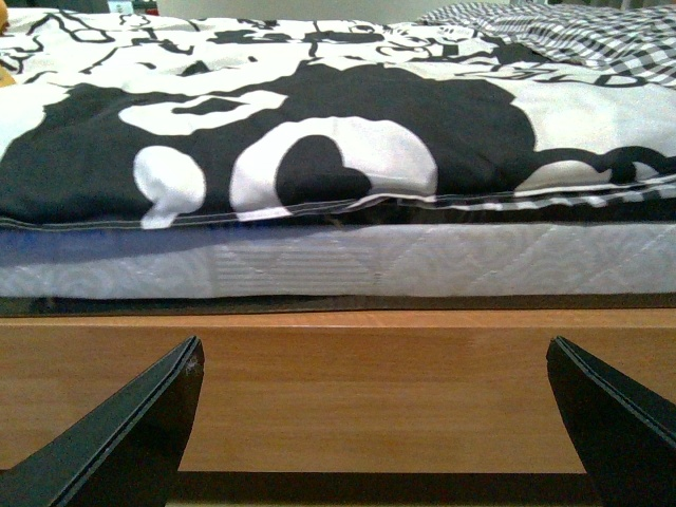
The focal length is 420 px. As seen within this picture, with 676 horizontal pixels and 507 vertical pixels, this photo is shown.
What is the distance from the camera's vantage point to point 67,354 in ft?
0.863

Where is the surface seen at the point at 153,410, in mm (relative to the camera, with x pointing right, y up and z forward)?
(-33, -28, 76)

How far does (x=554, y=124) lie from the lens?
256 mm

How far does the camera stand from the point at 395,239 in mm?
250

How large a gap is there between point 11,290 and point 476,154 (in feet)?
0.977

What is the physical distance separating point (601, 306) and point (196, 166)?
0.265 m

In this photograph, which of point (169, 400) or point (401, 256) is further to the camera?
point (401, 256)

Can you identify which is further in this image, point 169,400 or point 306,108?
point 306,108

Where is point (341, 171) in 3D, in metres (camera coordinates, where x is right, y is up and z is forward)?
(0.002, 0.047, 0.229)

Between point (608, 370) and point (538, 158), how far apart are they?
0.598 ft

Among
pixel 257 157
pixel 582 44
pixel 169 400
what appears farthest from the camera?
pixel 582 44

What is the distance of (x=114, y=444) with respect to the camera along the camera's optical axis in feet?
0.217

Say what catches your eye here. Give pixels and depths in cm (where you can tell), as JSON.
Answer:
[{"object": "mattress", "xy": [370, 260], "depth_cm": 25.8}, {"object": "checked pillow", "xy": [570, 31]}]

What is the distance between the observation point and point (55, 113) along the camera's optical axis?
0.914ft

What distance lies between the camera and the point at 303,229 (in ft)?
0.805

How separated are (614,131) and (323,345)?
0.217m

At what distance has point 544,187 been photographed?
238mm

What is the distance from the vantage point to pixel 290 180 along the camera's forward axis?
228mm
